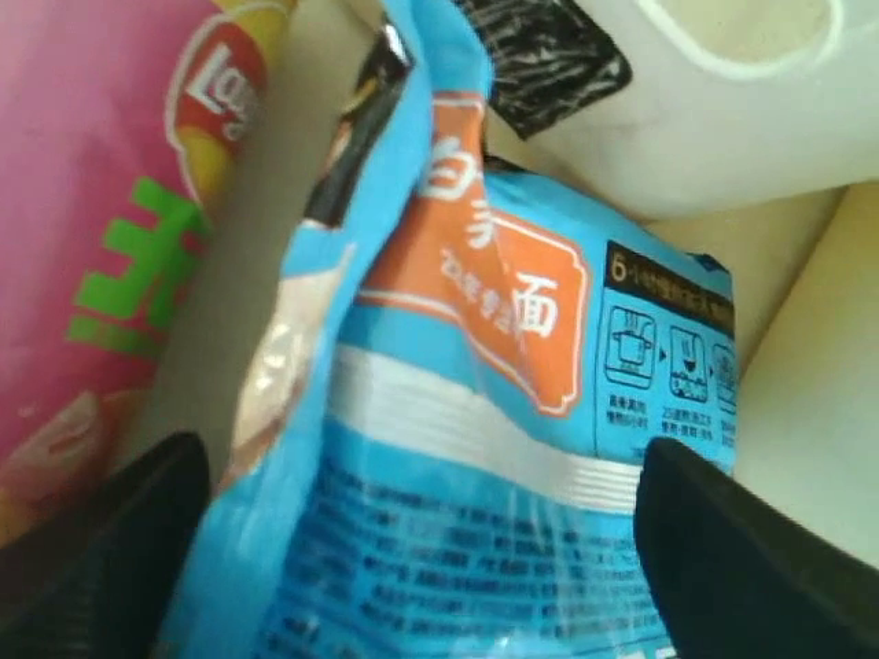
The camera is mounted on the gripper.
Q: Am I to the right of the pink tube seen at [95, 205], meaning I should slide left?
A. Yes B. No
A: A. Yes
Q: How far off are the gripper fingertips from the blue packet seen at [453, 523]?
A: 2.6 cm
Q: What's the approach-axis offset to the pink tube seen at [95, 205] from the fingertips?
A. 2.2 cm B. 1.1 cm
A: B. 1.1 cm
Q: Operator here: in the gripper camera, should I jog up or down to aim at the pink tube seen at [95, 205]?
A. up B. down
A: A. up
